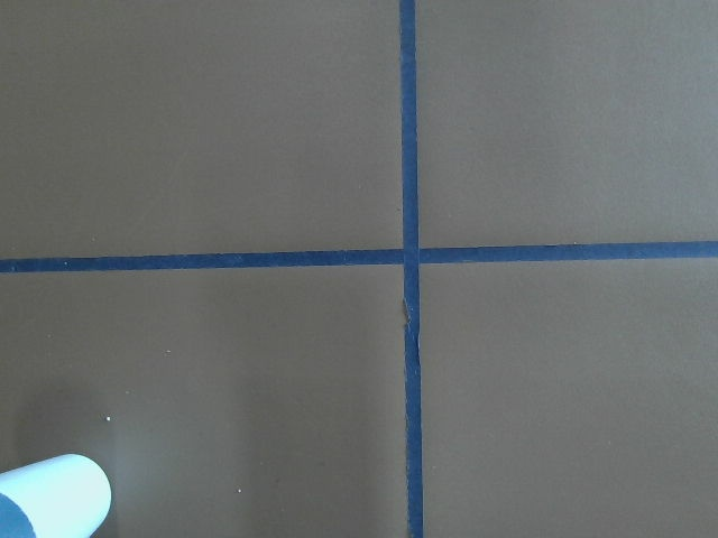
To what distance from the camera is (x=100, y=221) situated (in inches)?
14.50

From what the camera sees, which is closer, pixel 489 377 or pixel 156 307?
pixel 489 377

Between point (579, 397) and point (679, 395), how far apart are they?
61 mm

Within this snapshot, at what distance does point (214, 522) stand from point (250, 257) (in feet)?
0.610

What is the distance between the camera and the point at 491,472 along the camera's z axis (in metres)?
0.339

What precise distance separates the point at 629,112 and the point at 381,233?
6.89 inches

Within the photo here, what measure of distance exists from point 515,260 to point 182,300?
0.228 m

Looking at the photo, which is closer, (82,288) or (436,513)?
(436,513)

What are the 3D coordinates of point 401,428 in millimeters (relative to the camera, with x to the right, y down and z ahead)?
(27, 107, 345)

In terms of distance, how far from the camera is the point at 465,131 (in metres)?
0.340

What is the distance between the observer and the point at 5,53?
376 millimetres

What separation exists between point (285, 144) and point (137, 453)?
9.46 inches

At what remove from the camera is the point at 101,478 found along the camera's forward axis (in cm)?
35.8

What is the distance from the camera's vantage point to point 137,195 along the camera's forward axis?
365mm

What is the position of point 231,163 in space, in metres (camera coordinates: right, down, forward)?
(-0.089, -0.072, 0.357)

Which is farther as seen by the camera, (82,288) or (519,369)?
(82,288)

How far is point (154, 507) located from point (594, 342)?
320mm

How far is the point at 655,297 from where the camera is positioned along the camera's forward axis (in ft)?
1.076

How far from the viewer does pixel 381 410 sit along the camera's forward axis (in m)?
0.346

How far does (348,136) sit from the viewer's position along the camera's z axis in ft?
1.144

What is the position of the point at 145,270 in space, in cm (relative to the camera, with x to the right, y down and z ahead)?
(-15.1, 0.2, 36.5)
